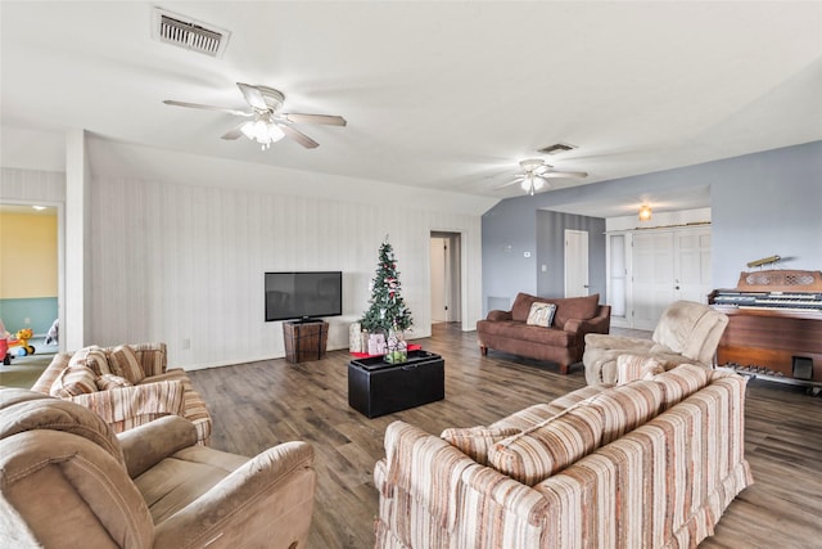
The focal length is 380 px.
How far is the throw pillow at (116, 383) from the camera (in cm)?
214.5
